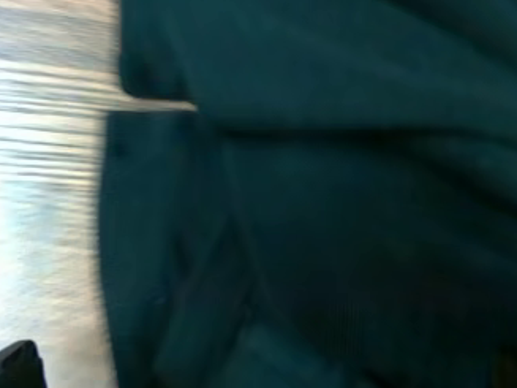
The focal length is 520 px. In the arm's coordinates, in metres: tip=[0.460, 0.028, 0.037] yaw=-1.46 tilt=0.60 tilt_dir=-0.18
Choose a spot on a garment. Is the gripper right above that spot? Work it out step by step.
Garment: pixel (457, 181)
Where the gripper would land: (231, 323)
Offset right in the image ~ 0.070 m
Offset up in the image ~ 0.044 m
Image right, in the arm's axes = (cos(yaw), sin(yaw)) = (cos(-1.46), sin(-1.46)) = (0.111, -0.994)
Image up, in the arm's axes = (-sin(yaw), cos(yaw)) = (0.994, 0.111)
Move = offset right * image right + offset up * image up = 0.070 * (0.111, -0.994) + 0.044 * (0.994, 0.111) = (0.052, -0.065) m
New position = tip + move = (0.460, 0.028) + (0.052, -0.065) = (0.512, -0.037) m
Length of the move = sqrt(0.052**2 + (-0.065)**2) = 0.083 m
Lined up (within 0.02 m)? 0.083 >= 0.02, so no
